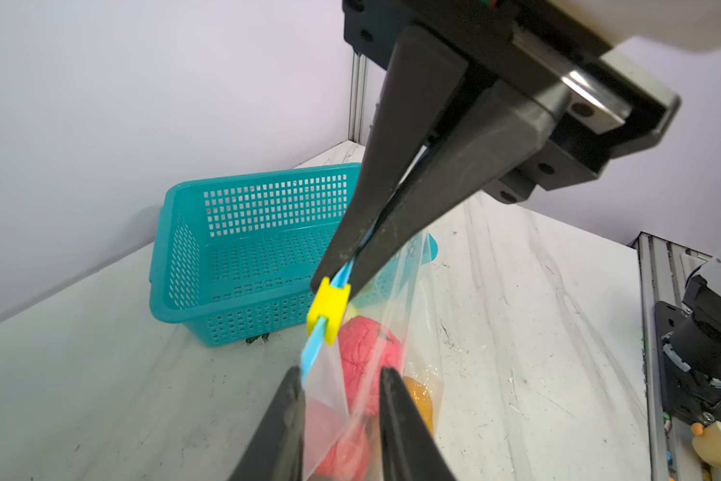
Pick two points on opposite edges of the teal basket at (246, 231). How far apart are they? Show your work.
True span ~ 24.6 cm
Edges: (247, 175), (266, 332)
Span in the image = sqrt((266 - 247)**2 + (332 - 175)**2) = 158 px
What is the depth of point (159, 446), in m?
0.330
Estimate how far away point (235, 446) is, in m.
0.334
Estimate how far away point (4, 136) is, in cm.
39.0
